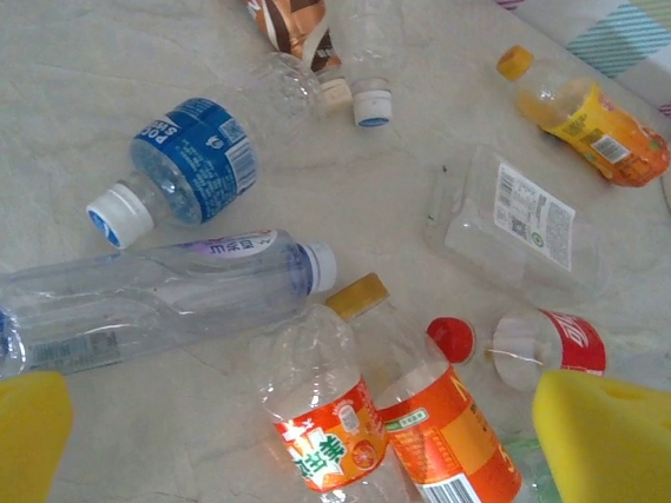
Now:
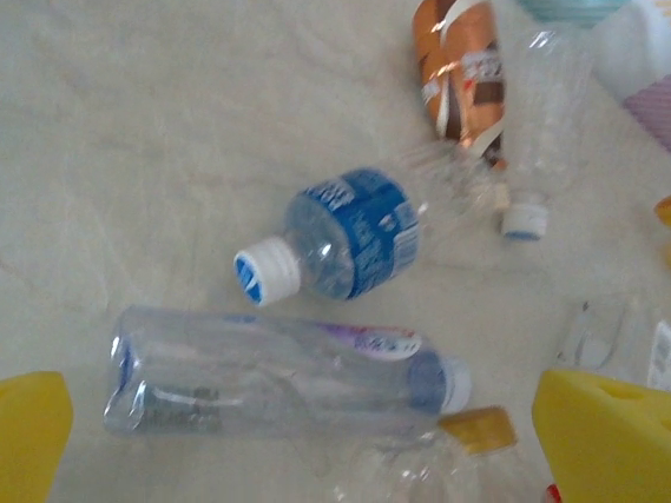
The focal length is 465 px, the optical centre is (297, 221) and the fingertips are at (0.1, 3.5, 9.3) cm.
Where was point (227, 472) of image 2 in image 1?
[141, 391]
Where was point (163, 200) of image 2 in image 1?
[10, 179]
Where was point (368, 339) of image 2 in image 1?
[223, 245]
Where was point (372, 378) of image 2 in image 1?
[235, 277]
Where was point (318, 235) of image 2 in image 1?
[156, 170]
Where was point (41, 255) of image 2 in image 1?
out of view
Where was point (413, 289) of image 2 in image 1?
[281, 196]
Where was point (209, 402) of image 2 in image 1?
[89, 334]
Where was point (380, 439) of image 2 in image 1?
[266, 327]
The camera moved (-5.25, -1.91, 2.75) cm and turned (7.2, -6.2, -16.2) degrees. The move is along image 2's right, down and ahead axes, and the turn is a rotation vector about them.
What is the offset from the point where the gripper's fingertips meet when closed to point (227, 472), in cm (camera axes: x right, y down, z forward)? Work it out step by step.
In image 1: (141, 391)
Lens distortion: small
With the camera's turn undone = (141, 391) rotated by (-7.2, 6.2, 16.2) degrees = (139, 407)
Shift in x = 139 − 227 = -88 px
Pixels from centre = 139 − 297 = -158 px
Depth = (focal length × move right − pixels from centre × move ahead) ÷ shift = (465 × (-5.25) − (-158) × 2.75) ÷ (-88) = (-2441.25 − (-434.5)) ÷ (-88) = -2006.75 ÷ (-88) = 22.8 cm
Right of the camera ≈ -3.5 cm
Down from the camera ≈ 12.5 cm
From the fingertips = (right, down, depth) − fingertips = (-3.5, 12.5, 22.8) − (0.1, 3.5, 9.3) = (-3.6, 9.0, 13.5) cm
Between the fingers? no
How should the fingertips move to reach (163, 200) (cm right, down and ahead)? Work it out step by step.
In image 1: (10, 179)
Lens distortion: small
With the camera's turn undone = (10, 179) rotated by (-7.2, 6.2, 16.2) degrees = (91, 171)
Shift in x = 91 − 163 = -72 px
Pixels from centre = 91 − 297 = -206 px
Depth = (focal length × move right − pixels from centre × move ahead) ÷ shift = (465 × (-5.25) − (-206) × 2.75) ÷ (-72) = (-2441.25 − (-566.5)) ÷ (-72) = -1874.75 ÷ (-72) = 26.0 cm
Right of the camera = (x − centre x) × depth ÷ focal length = (163 − 297) × 26.0 ÷ 465 = -7.5 cm
Down from the camera = (y − centre y) × depth ÷ focal length = (200 − 221) × 26.0 ÷ 465 = -1.2 cm
From the fingertips = (right, down, depth) − fingertips = (-7.5, -1.2, 26.0) − (0.1, 3.5, 9.3) = (-7.6, -4.7, 16.7) cm
Between the fingers? no
